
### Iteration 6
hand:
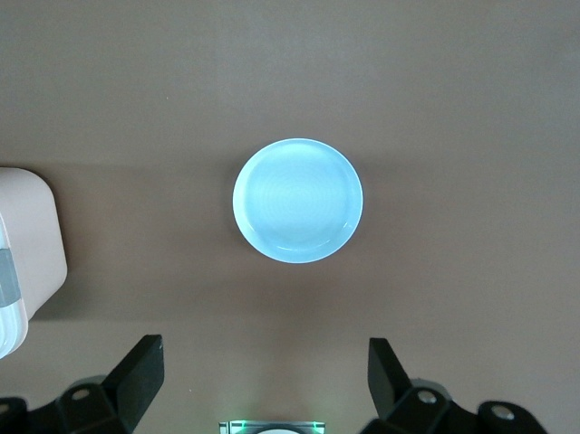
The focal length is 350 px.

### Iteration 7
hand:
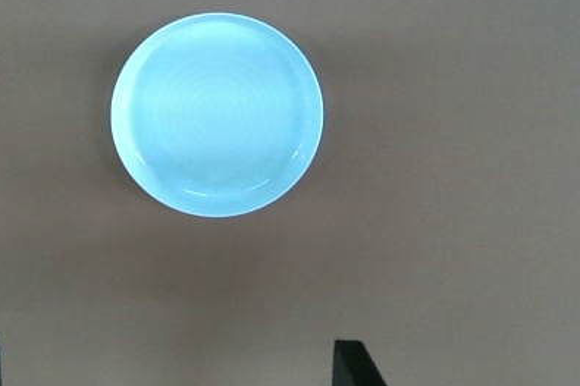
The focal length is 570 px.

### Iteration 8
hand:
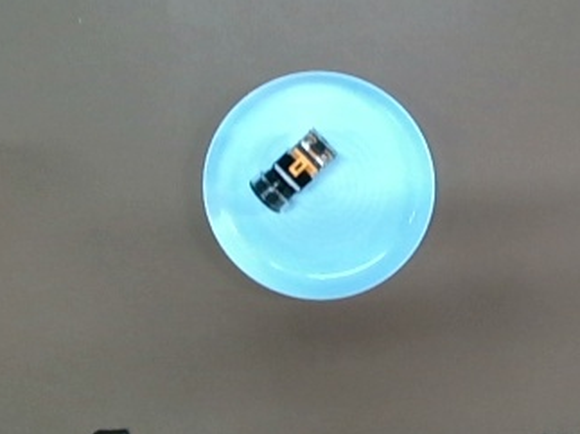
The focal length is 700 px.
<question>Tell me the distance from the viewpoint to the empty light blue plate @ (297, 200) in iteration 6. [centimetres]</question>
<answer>Its depth is about 51.3cm.</answer>
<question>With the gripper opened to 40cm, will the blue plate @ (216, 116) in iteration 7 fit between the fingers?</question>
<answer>Yep.</answer>
